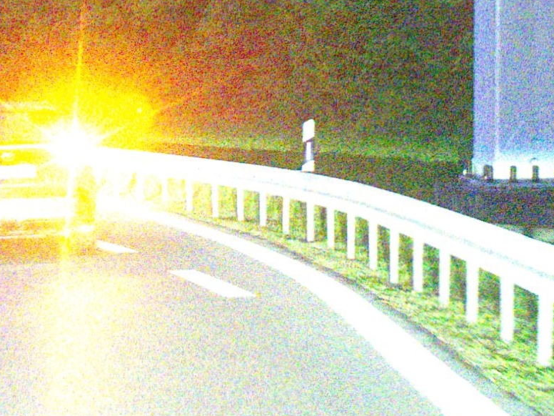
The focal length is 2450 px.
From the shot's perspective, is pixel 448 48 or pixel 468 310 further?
pixel 448 48

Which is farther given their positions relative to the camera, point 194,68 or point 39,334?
point 194,68

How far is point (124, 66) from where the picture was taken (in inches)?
1938

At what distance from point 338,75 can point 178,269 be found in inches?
676

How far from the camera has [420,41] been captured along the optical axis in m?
35.3

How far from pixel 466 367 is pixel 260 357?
53.0 inches

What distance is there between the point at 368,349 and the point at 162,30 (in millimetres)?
32835

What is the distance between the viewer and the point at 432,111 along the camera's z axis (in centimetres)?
3414

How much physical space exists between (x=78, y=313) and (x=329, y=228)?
34.8 ft

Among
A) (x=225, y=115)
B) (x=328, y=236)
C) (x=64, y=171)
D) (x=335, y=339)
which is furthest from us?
(x=225, y=115)

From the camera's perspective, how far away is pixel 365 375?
556 inches

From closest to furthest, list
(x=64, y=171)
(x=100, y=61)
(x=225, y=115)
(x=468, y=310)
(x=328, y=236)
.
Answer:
(x=468, y=310), (x=64, y=171), (x=328, y=236), (x=225, y=115), (x=100, y=61)

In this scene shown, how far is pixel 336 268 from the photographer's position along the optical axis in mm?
22373

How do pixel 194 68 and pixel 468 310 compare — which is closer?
pixel 468 310

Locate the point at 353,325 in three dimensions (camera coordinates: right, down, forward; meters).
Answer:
(0.53, 0.81, 17.13)

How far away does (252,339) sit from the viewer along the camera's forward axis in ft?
53.6

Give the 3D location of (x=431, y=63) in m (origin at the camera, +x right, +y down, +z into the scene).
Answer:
(2.21, -2.05, 35.30)

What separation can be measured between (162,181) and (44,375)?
82.2ft

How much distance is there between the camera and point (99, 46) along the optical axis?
49.5m

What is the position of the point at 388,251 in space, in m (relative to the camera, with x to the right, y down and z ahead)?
(1.11, 0.43, 24.64)

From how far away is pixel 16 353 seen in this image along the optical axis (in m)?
15.4

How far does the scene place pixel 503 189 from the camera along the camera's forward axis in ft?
80.6

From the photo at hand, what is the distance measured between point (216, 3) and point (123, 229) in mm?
17868
